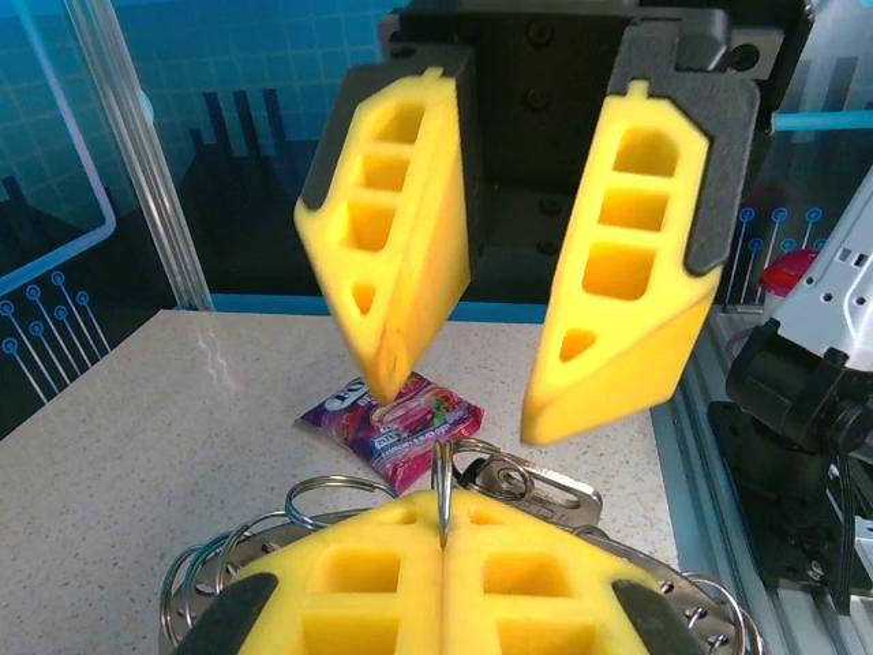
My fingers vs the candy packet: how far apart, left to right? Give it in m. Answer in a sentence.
Lining my fingers up with the candy packet takes a sideways move of 0.050 meters left.
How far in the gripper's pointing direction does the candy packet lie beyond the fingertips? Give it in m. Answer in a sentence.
The approach depth from the fingertips to the candy packet is about 0.336 meters.
